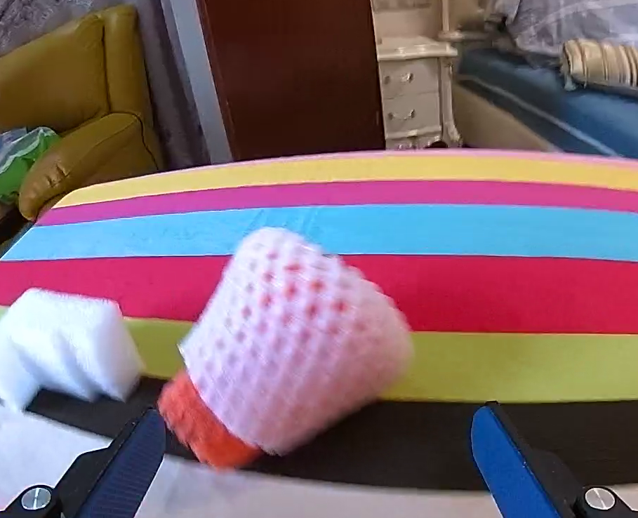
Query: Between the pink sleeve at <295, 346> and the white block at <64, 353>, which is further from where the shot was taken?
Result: The white block
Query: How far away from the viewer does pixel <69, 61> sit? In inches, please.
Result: Approx. 48 inches
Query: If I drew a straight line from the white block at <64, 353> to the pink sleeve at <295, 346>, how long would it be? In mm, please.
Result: Approx. 122 millimetres
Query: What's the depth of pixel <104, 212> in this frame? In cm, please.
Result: Approx. 40 centimetres
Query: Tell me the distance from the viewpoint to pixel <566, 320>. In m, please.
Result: Approx. 0.20 metres
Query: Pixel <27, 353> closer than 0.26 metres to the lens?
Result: Yes
